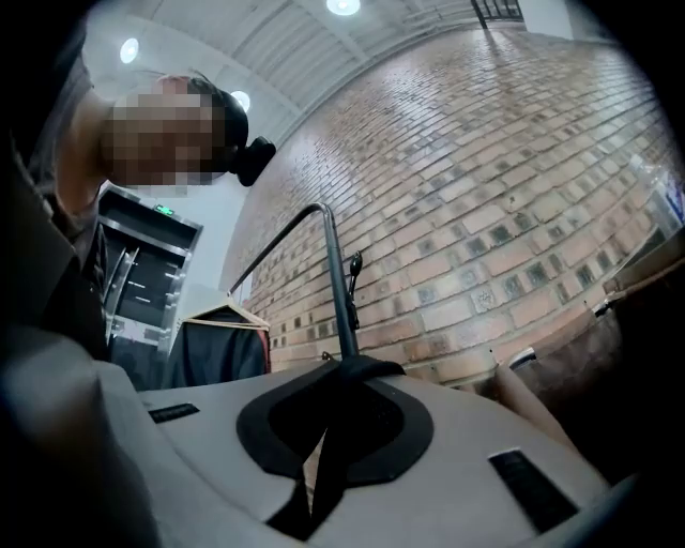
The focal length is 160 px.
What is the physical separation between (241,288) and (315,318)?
1.044 meters

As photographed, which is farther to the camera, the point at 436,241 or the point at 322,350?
the point at 322,350

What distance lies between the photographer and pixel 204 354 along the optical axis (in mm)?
567

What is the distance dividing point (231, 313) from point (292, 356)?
0.419 metres

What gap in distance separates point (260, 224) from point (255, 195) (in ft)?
4.614

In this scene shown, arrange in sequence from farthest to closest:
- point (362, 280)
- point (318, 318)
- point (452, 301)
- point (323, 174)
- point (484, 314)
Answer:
point (323, 174), point (318, 318), point (362, 280), point (452, 301), point (484, 314)

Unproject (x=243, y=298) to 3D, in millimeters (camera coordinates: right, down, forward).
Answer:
(-804, 200, 1194)

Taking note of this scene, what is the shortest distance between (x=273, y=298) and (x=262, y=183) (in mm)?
2410

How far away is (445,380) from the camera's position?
290 mm

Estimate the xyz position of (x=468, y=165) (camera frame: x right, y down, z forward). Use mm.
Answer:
(404, -348, 389)

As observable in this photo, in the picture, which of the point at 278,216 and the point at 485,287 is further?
the point at 278,216

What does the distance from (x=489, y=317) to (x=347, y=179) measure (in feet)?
2.692

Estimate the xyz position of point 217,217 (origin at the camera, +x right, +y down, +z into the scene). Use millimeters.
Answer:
(-2308, -1030, 2493)

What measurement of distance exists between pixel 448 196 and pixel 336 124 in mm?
1522

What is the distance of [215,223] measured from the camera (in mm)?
2418

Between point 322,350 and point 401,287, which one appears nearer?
point 401,287

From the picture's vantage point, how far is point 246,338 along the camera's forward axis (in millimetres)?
712

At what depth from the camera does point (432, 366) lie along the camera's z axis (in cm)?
31.9

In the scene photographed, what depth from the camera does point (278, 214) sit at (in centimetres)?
124.6

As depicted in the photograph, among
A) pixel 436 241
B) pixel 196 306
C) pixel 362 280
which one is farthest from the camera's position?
pixel 196 306

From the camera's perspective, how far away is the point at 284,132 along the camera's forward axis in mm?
2948

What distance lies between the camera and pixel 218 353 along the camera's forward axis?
60.0cm

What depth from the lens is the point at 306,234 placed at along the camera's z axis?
33.07 inches
